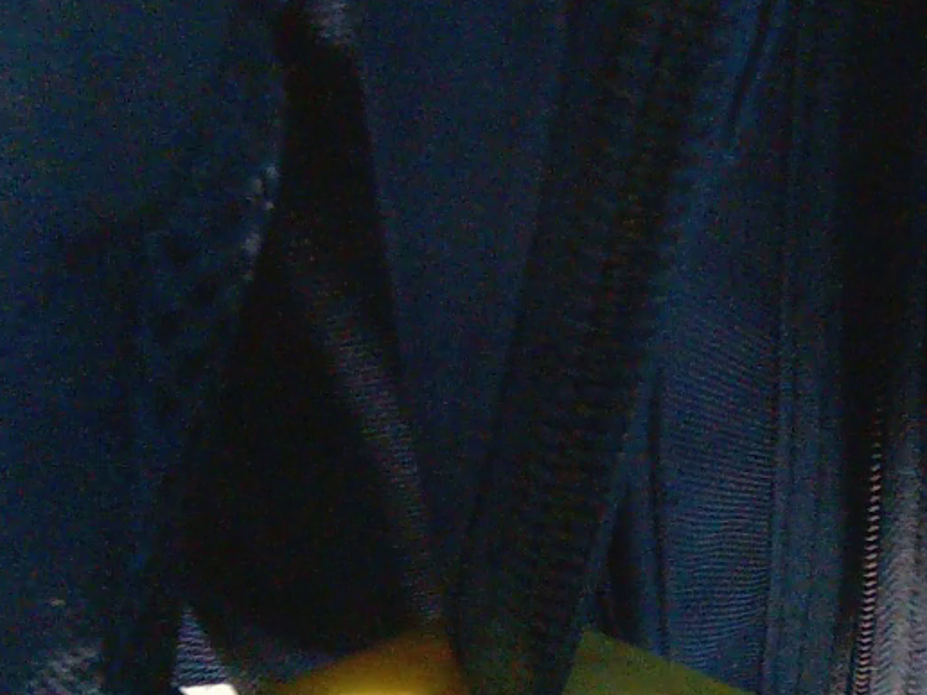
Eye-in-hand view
<question>How far is the bag at pixel (516,505) from the end of the gripper fingers?
A) 7.2 centimeters
B) 3.4 centimeters</question>
<answer>B</answer>
